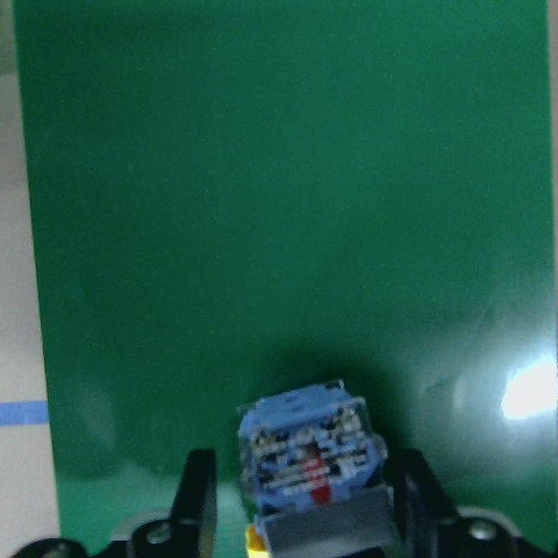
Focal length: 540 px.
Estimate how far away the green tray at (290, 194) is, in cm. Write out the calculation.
True size ≈ 14.6 cm
Edge pixels: (39, 281), (552, 265)
Size in pixels = sqrt((552 - 39)^2 + (281 - 265)^2) = 513 px
Distance = focal length * true size / size in pixels = 540 * 14.6 / 513 = 15.4 cm
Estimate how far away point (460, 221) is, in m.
0.15
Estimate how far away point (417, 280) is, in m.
0.15
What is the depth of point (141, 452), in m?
0.15
